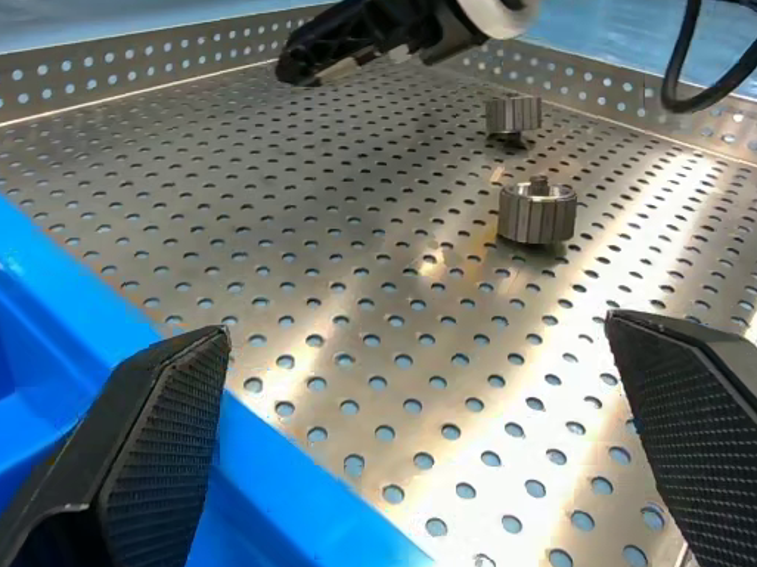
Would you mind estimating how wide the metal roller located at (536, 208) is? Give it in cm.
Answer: 3.8 cm
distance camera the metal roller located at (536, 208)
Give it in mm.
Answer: 291 mm
